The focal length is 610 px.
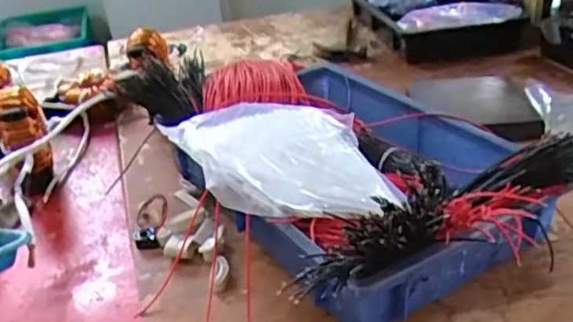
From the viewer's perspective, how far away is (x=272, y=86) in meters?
0.802

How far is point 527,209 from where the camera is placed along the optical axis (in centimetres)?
52.2

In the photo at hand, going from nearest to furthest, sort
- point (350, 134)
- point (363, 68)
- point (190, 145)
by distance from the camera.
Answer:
point (190, 145)
point (350, 134)
point (363, 68)

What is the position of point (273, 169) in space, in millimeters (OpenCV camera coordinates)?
(-13, 9, 606)

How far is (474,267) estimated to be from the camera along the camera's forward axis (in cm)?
60.1

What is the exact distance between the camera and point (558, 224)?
0.677 m

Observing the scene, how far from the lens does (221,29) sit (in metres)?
1.388

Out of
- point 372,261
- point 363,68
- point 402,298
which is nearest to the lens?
point 372,261

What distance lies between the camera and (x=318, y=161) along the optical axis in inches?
25.49

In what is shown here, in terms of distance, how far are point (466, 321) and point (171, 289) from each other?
288mm

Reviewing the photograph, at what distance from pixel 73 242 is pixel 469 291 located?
0.462 metres

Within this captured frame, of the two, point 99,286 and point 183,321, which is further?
point 99,286

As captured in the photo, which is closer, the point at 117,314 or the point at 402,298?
the point at 402,298

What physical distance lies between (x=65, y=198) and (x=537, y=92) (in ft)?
2.247

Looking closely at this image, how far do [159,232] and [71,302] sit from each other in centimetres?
11.7

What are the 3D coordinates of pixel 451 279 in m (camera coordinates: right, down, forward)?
(0.157, 0.113, 0.583)

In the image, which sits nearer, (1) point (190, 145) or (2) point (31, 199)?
(1) point (190, 145)

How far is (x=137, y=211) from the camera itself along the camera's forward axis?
744 millimetres

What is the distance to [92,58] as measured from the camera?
1285mm

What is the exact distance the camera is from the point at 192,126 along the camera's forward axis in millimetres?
685

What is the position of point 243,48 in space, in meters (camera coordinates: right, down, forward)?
(-0.090, -0.232, 1.267)

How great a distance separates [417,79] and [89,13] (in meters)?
2.116

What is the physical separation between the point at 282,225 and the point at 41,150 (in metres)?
0.429
